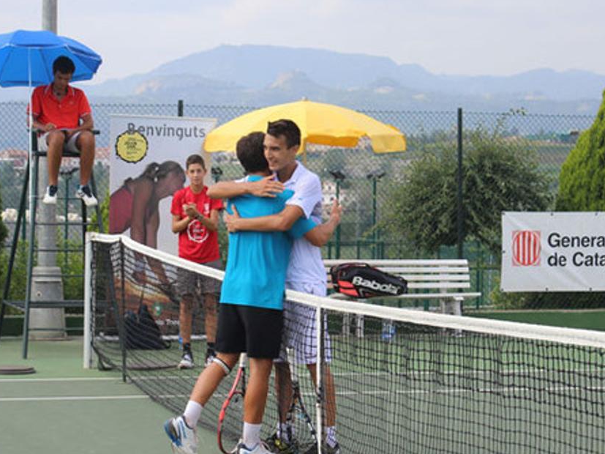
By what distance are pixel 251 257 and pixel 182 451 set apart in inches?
42.5

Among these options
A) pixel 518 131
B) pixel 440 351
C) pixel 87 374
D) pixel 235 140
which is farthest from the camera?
pixel 518 131

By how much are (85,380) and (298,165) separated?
4.22 m

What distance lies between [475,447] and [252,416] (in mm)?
1420

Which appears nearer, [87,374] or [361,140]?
[87,374]

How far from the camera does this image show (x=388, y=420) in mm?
8491

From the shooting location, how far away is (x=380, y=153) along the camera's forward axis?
553 inches

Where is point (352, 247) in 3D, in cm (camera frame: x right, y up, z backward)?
(60, -24, -1589)

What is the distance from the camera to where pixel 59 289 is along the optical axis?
1377 cm

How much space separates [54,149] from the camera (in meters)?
12.3

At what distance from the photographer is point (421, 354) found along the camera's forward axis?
13540 millimetres

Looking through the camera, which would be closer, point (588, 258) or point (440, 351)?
point (440, 351)

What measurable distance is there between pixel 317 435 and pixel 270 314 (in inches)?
26.7

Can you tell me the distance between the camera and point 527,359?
36.7ft

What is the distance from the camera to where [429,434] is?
316 inches

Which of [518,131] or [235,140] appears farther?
[518,131]

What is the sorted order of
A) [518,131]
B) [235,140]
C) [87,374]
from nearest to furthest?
[87,374] < [235,140] < [518,131]

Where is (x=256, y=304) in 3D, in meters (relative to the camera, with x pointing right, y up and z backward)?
(-0.24, -0.41, -6.93)

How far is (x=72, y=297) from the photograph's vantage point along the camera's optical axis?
587 inches

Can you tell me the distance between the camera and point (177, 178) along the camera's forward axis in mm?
13645

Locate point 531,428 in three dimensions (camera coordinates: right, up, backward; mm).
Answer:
(1446, -1272, -8398)

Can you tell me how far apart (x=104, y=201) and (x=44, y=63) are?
9.72 feet

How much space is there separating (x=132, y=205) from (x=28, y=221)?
2.10m
